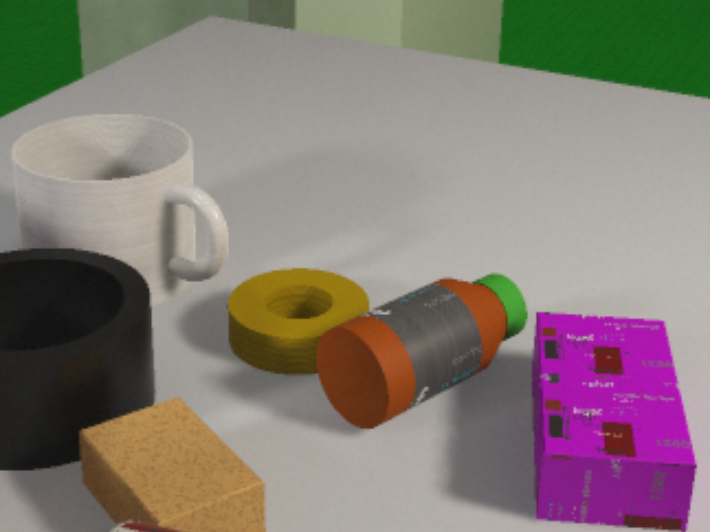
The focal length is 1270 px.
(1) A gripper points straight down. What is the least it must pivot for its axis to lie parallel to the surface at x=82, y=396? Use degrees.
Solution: 0
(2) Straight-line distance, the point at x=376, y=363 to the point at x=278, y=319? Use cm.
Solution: 7.8
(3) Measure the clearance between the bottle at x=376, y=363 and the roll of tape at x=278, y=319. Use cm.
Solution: 1.3
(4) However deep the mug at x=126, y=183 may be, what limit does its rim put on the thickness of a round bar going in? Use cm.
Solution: 8.3
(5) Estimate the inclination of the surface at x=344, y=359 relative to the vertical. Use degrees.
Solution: 0
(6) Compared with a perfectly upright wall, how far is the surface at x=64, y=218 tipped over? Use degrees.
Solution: 0
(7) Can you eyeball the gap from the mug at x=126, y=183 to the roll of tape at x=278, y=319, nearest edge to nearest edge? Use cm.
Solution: 1.2
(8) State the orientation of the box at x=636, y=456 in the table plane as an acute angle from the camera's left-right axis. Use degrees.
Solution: 84
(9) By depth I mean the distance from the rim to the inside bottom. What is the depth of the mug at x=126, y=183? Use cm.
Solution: 6.5
